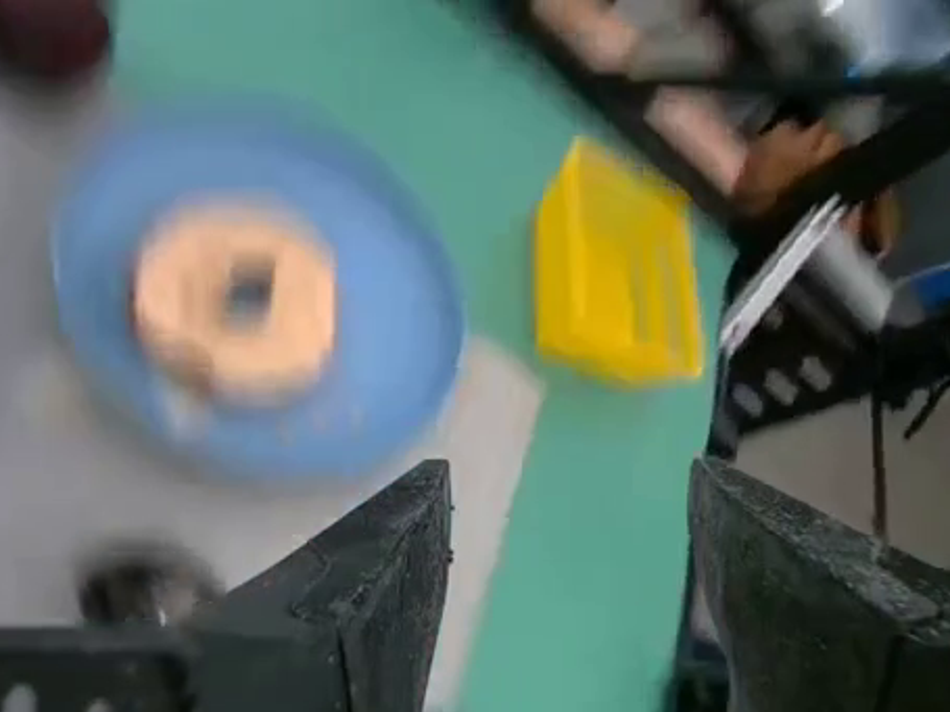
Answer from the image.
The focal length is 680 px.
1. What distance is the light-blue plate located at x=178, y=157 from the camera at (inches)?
The light-blue plate located at x=178, y=157 is at a depth of 12.8 in.
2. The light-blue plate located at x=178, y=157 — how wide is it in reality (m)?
The real width of the light-blue plate located at x=178, y=157 is roughly 0.191 m.
